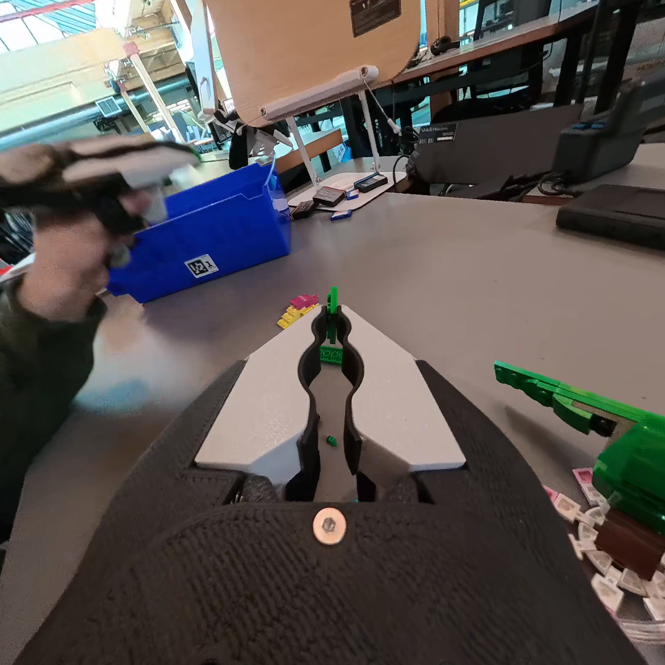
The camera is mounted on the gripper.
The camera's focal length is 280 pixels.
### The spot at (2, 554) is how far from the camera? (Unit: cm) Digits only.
21

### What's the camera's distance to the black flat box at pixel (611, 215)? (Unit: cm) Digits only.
24

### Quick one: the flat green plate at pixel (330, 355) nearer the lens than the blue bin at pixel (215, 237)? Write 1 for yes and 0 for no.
1

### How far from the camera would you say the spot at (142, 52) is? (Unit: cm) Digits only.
473

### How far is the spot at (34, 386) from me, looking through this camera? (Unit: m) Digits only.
0.26

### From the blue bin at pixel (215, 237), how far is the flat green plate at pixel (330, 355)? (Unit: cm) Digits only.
27

